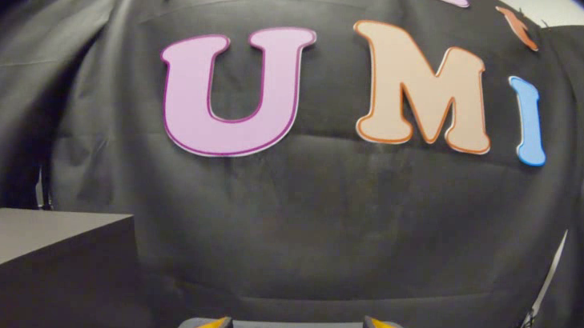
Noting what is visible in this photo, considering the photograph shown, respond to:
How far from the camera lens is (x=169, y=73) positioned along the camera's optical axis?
1.567ft

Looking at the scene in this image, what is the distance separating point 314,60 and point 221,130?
0.737ft

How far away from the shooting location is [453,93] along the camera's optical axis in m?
0.452

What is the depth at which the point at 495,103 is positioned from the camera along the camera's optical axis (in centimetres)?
47.1

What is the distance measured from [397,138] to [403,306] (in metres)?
0.411

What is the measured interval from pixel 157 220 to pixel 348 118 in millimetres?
442

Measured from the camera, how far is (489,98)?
1.541 ft

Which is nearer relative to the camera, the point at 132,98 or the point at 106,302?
the point at 106,302

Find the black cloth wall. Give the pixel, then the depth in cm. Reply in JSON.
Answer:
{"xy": [333, 236], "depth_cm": 46.6}

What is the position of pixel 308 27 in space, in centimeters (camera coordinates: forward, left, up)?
(45.6, -2.6, 31.7)

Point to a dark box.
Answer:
(30, 275)

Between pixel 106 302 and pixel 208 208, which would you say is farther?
pixel 208 208

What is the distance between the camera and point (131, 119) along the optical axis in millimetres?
490

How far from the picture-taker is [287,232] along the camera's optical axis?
470 millimetres

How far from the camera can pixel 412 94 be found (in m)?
0.442

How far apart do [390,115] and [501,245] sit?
0.456m

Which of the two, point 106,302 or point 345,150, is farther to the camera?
point 345,150

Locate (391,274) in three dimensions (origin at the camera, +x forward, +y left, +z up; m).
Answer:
(0.461, -0.204, -0.252)

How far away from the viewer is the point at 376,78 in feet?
1.433
